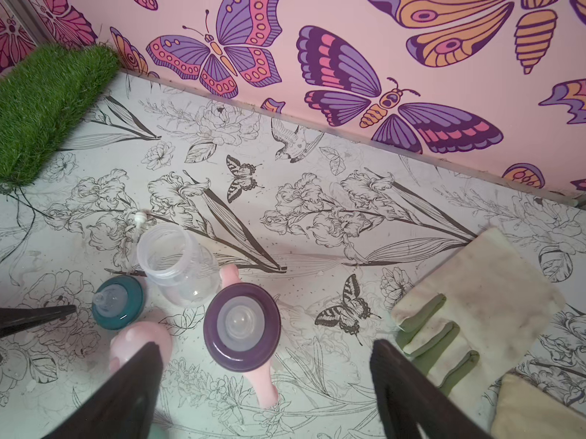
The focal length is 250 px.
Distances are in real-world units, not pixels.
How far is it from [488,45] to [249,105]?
397 mm

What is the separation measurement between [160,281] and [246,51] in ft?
1.359

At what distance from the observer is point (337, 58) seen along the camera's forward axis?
425 mm

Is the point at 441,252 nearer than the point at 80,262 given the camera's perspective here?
No

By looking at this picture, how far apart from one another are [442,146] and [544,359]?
0.335 metres

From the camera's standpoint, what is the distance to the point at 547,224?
0.466 m

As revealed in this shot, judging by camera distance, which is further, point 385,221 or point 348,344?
point 385,221

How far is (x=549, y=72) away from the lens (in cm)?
37.5

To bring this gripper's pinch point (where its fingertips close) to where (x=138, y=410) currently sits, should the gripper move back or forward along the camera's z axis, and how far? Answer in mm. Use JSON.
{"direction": "back", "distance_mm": 18}

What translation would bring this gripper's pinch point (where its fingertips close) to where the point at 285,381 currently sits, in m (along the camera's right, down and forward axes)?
(-0.001, 0.143, 0.224)

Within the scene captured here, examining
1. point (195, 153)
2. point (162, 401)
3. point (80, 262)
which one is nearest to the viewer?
point (162, 401)

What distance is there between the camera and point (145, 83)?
512mm

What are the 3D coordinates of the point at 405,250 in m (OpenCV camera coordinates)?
(0.174, 0.046, 0.416)

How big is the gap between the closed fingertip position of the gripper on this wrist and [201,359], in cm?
27.6

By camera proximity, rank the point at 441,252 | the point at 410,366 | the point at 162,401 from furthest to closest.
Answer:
the point at 441,252 → the point at 162,401 → the point at 410,366

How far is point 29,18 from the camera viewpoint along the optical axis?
0.486m

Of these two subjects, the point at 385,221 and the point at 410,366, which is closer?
the point at 410,366

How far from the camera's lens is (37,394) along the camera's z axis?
0.275 m

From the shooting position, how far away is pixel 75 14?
1.549ft

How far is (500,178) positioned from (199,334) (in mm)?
594

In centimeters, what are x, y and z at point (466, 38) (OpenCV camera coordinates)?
(23.5, -23.2, 36.4)

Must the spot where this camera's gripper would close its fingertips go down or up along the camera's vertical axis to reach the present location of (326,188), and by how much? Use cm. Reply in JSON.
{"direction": "up", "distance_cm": 10.0}

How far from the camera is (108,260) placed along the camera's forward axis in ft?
1.154

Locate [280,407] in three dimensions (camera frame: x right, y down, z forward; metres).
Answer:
(-0.017, 0.216, 0.307)

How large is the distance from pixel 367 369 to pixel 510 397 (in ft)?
0.549

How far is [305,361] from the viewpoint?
1.087ft

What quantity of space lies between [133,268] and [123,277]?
27 mm
